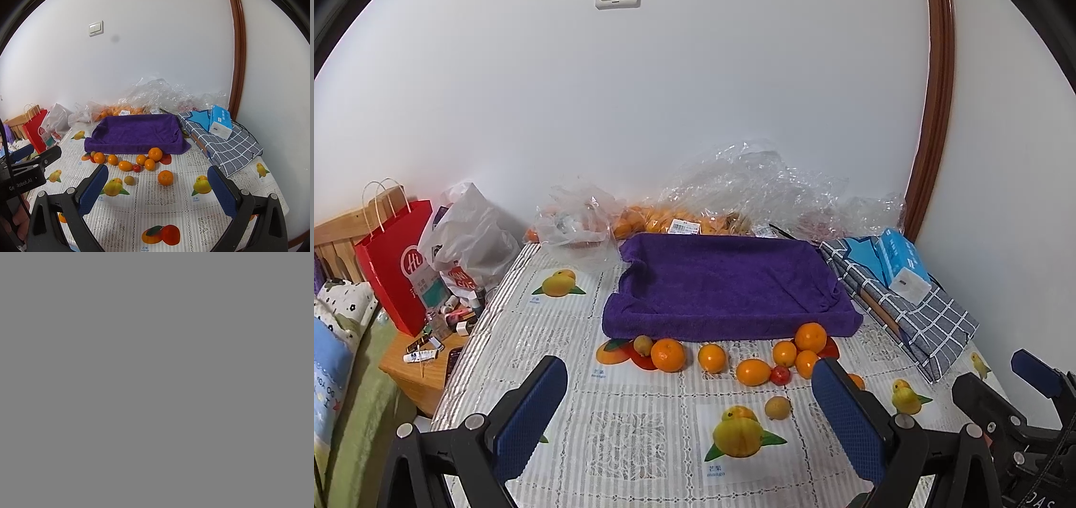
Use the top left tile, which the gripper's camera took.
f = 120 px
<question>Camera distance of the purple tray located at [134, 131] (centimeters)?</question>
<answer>50.3 cm</answer>
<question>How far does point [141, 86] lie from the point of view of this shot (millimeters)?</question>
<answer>631 mm</answer>
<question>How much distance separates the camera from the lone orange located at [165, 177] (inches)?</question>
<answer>11.3 in</answer>
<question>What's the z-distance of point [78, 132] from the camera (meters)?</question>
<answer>0.519 m</answer>
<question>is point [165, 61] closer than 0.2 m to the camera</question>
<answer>no</answer>
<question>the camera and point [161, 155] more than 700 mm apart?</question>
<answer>no</answer>
